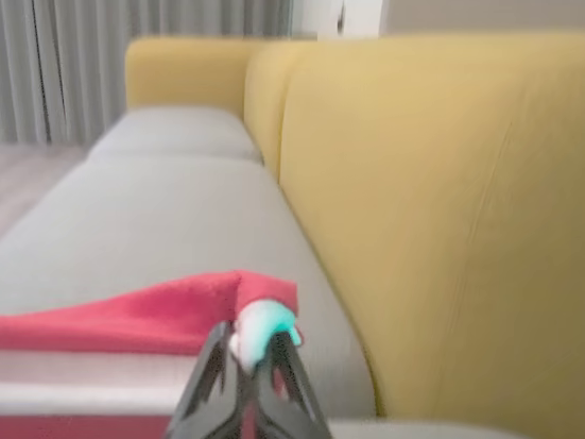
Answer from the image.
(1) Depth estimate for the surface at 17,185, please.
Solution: 2.43 metres
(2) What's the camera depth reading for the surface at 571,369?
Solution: 0.53 metres
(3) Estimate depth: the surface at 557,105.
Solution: 0.48 metres
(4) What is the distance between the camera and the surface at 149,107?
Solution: 2.72 metres
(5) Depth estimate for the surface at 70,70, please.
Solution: 3.35 metres
